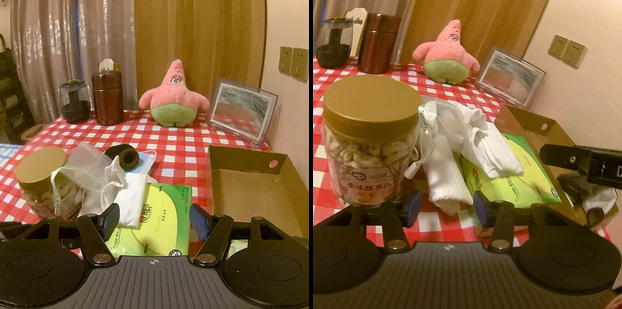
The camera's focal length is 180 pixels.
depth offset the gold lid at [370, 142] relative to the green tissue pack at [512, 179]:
-73 millimeters
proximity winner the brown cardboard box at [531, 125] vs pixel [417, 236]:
Pixel [417, 236]
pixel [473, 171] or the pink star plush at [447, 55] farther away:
The pink star plush at [447, 55]
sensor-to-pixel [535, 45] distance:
609 millimeters
